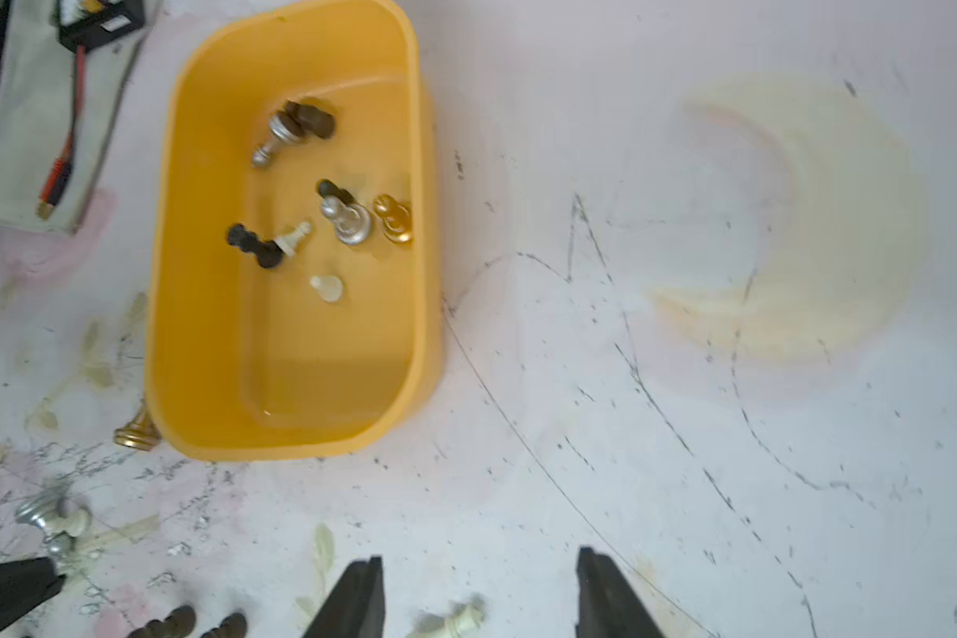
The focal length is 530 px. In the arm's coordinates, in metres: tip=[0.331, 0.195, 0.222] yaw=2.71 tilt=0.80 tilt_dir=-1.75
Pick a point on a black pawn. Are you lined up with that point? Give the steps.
Black pawn: at (238, 236)
Spot straight below the gripper: (566, 505)
Gap right in the image ~ -0.185 m
Gap up in the image ~ 0.141 m
Image right, in the arm's axes = (cos(yaw), sin(yaw)) = (cos(2.71), sin(2.71)) = (-0.908, 0.418)
Image up, in the arm's axes = (-sin(yaw), cos(yaw)) = (-0.418, -0.908)
Move = gap right * image right + gap up * image up = -0.185 * (-0.908, 0.418) + 0.141 * (-0.418, -0.908) = (0.109, -0.205) m
Target = tip + move = (0.331, 0.195) + (0.109, -0.205) = (0.440, -0.010) m
Length of the move = sqrt(0.109**2 + (-0.205)**2) = 0.232 m
Lined up (within 0.02 m)? 0.232 >= 0.02, so no
